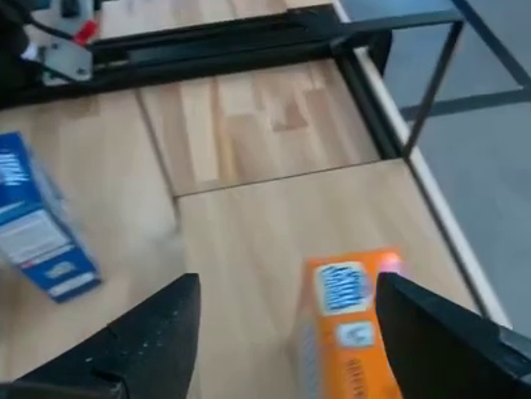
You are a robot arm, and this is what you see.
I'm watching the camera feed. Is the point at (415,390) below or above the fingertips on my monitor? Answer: Below.
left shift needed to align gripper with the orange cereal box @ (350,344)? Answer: No.
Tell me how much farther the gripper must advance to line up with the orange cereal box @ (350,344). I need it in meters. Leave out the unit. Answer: 0.038
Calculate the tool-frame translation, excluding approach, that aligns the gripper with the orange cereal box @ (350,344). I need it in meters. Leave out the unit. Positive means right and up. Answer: [0.023, -0.043]
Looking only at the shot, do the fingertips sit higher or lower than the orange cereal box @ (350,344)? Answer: Higher.
